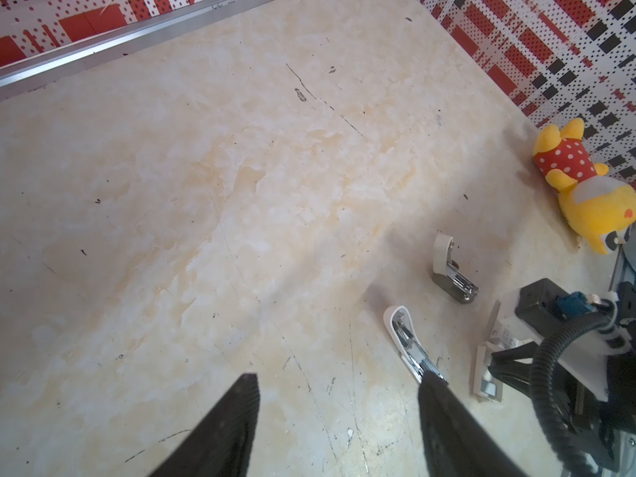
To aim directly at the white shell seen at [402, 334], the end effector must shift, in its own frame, down.
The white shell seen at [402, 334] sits 8.8 inches from the gripper's fingertips.
